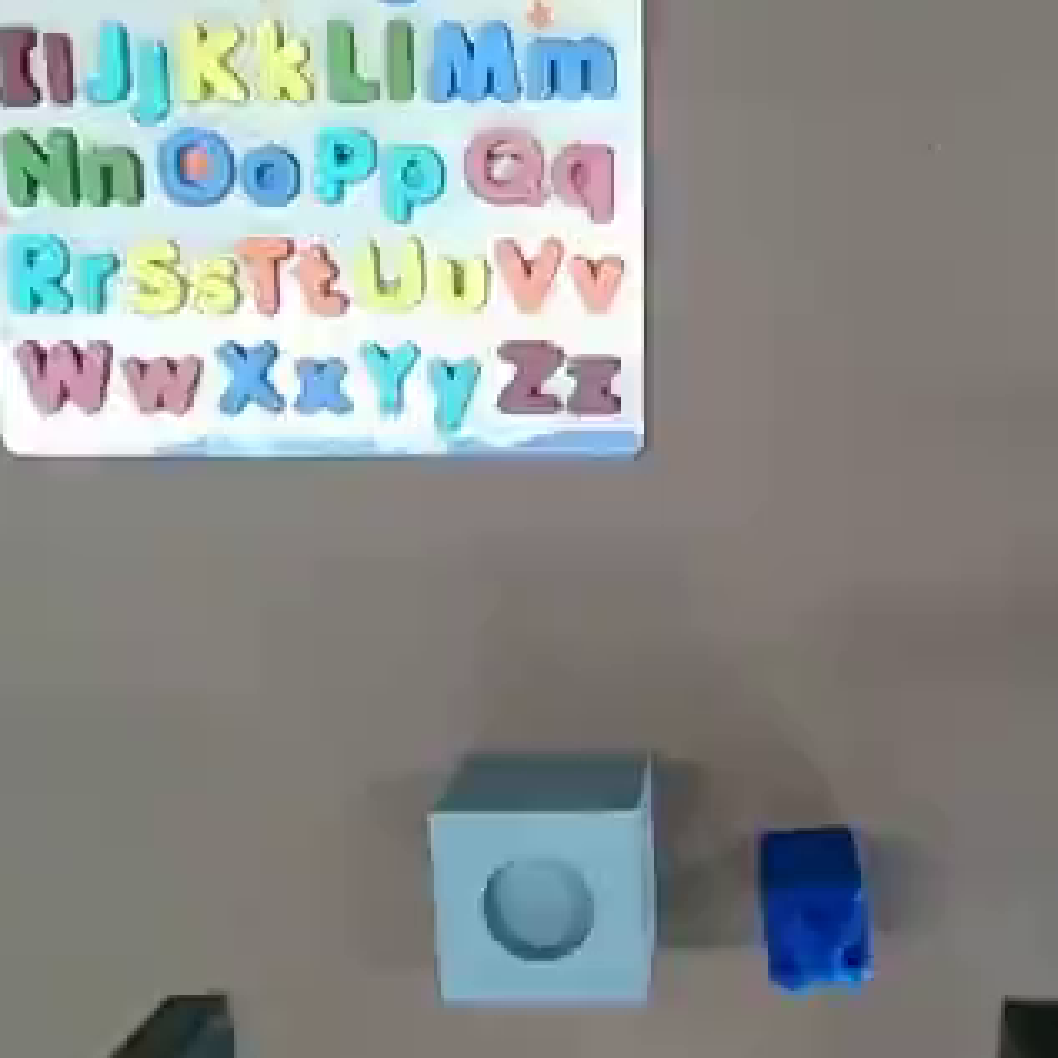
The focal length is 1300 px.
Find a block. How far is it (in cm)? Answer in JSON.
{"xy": [542, 849], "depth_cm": 55.5}
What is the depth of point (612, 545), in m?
0.604
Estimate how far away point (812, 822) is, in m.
0.627
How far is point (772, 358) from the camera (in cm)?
58.5
